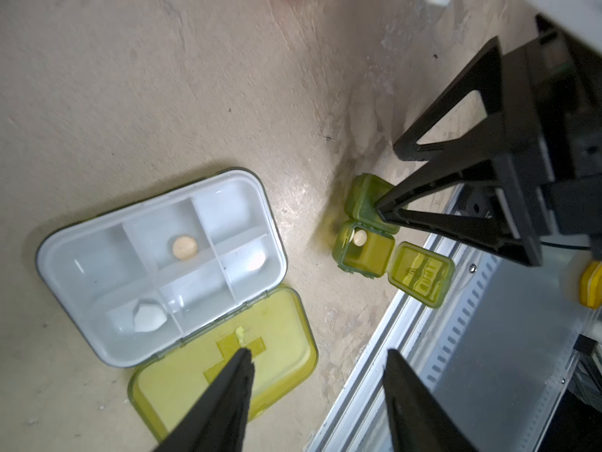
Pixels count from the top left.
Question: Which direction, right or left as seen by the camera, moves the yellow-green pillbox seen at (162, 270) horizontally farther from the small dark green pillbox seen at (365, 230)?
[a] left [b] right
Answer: a

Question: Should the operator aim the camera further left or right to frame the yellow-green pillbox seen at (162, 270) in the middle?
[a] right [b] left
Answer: b

